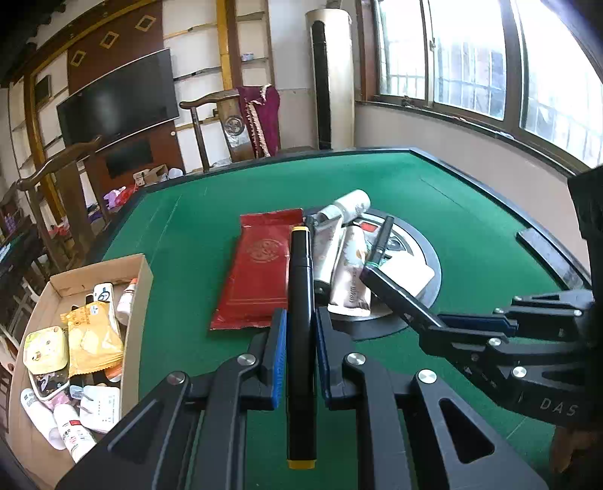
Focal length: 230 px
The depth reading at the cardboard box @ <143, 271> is 9.1 inches.
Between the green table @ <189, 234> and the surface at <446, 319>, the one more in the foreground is the surface at <446, 319>.
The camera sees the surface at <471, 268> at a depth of 9.4 inches.
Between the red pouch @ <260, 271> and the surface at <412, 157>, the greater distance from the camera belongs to the surface at <412, 157>.
